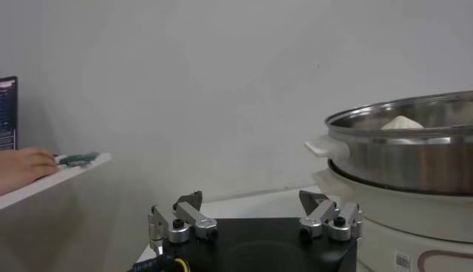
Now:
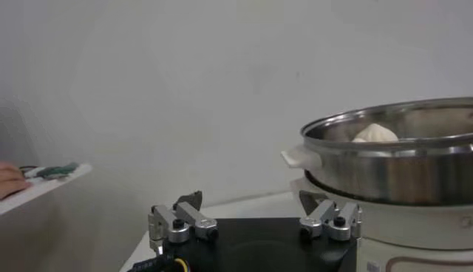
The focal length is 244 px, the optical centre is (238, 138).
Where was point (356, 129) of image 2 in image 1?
[381, 122]
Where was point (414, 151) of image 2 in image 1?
[449, 139]
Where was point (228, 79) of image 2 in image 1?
[247, 72]
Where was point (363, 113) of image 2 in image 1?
[390, 105]
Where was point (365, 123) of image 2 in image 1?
[391, 115]
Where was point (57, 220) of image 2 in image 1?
[76, 208]
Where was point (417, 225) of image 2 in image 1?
[453, 216]
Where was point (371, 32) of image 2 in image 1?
[395, 25]
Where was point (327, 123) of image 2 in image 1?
[351, 115]
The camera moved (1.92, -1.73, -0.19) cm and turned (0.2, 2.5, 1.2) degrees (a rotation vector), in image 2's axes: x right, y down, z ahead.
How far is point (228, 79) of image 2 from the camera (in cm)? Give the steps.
In image 1: (247, 72)
Lens distortion: small
With the camera's turn undone = (247, 72) rotated by (-0.2, -2.5, -1.2) degrees = (235, 73)
Shift in x = 235 − 228 = 7 px, too small to triangulate
Estimated depth ≈ 65.6 cm
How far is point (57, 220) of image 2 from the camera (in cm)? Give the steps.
In image 1: (76, 208)
Lens distortion: small
With the camera's turn undone = (76, 208) rotated by (-0.2, -2.5, -1.2) degrees = (62, 215)
Shift in x = 62 − 57 = 5 px, too small to triangulate
Estimated depth ≈ 75.1 cm
